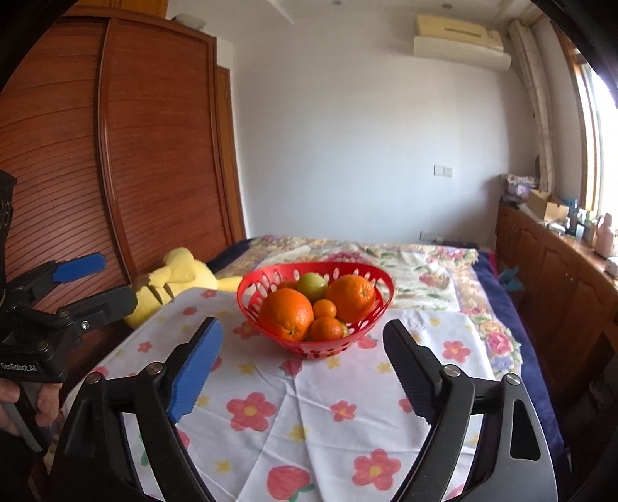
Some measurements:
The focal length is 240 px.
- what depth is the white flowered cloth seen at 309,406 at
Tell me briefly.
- Estimated at 267 mm.
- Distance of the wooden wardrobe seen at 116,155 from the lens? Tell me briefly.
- I'd say 629 mm.
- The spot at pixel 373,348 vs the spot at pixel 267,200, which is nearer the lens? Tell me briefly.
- The spot at pixel 373,348.
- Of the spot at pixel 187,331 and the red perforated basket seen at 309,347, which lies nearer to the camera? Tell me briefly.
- The red perforated basket seen at 309,347, it seems.
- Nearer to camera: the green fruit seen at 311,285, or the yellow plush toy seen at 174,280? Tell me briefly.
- The green fruit is the nearer one.
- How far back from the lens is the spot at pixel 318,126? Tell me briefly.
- It's about 1863 mm away.
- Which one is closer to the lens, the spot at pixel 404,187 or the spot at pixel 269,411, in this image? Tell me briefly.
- I'd say the spot at pixel 269,411.
